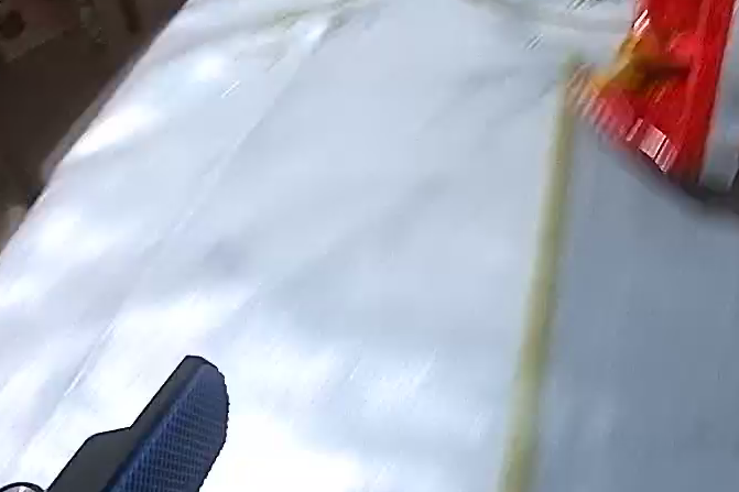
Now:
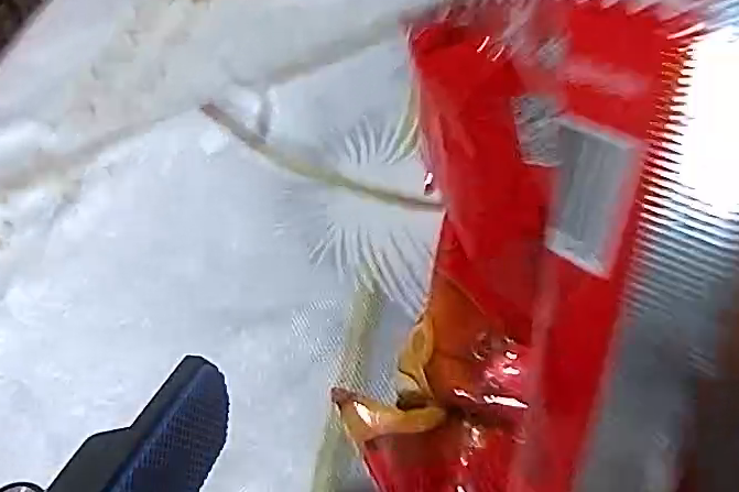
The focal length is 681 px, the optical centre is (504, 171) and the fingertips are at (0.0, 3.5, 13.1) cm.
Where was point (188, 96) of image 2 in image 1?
out of view
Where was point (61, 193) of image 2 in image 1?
[325, 23]
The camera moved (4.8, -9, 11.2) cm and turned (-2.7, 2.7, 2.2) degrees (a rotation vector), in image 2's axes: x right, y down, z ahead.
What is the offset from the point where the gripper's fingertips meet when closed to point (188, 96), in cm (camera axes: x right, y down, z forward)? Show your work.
In image 1: out of view, so can't triangulate
Depth by eye ≈ 22.8 cm
Right of the camera ≈ -11.5 cm
Down from the camera ≈ -2.7 cm
From the fingertips = (right, down, depth) − fingertips = (-11.5, -2.7, 22.8) − (0.0, 3.5, 13.1) = (-11.5, -6.2, 9.7) cm
Between the fingers? no
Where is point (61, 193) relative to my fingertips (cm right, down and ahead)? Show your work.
In image 1: (325, 23)
Lens distortion: too large to triangulate
Depth by eye ≈ 19.9 cm
Right of the camera ≈ -15.4 cm
Down from the camera ≈ 0.8 cm
From the fingertips = (right, down, depth) − fingertips = (-15.4, 0.8, 19.9) − (0.0, 3.5, 13.1) = (-15.4, -2.7, 6.8) cm
Between the fingers? no
